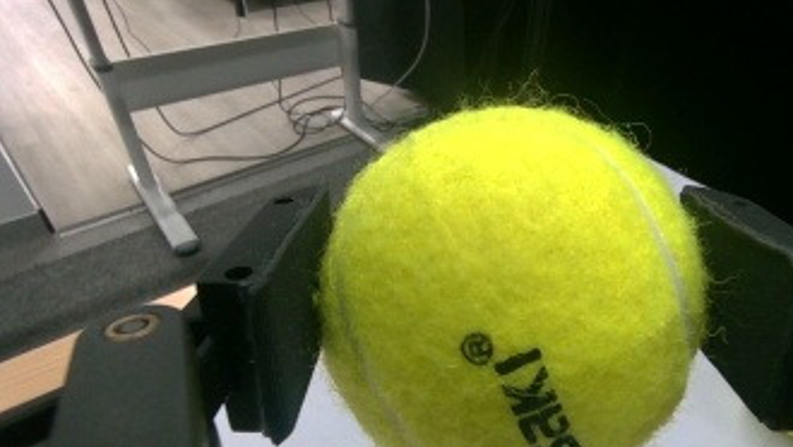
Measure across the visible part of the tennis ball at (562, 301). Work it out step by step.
Physical span ≈ 6.6 cm
Opposite edges: (320, 301), (702, 301)
Span in pixels = 702 − 320 = 382 px
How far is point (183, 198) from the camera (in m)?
1.65
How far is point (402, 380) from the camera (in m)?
0.08
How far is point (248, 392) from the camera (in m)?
0.08
